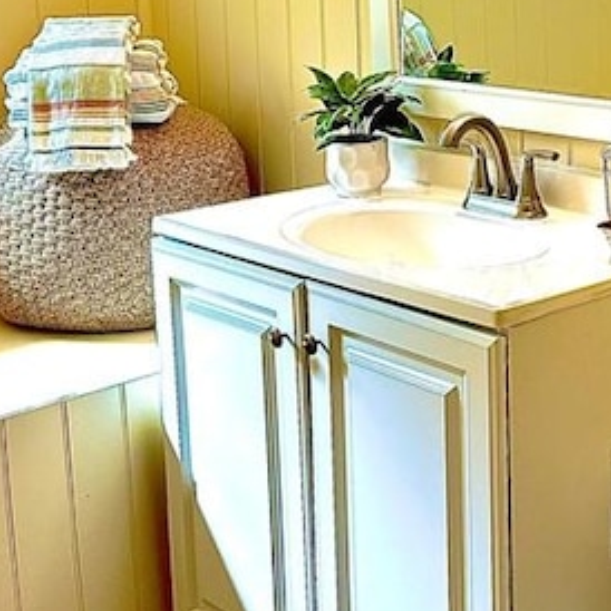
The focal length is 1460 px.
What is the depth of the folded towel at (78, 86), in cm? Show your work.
Edges: (70, 19), (70, 172)
Real span ≈ 28.7 cm
Span in the image = 172 − 19 = 153 px
Distance from the camera = focal length × real span / span in the image = 1460 × 28.7 / 153 = 273.9 cm
